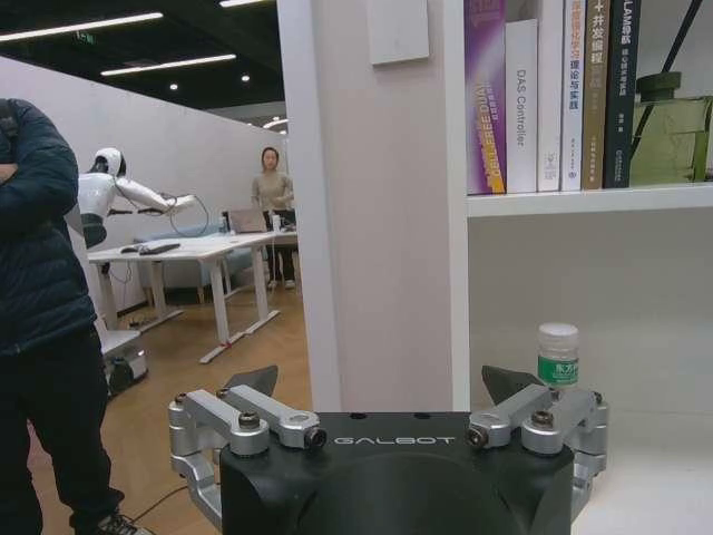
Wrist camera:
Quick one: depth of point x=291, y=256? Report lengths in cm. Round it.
Point x=291, y=256 sits about 468 cm away.
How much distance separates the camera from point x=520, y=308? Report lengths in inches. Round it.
About 26 in from the camera.
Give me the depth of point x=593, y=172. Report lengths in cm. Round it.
Somewhere near 44 cm.
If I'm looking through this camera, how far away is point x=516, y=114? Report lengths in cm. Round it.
45 cm from the camera.
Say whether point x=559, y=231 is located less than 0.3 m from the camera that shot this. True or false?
false
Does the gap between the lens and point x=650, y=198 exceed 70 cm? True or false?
false
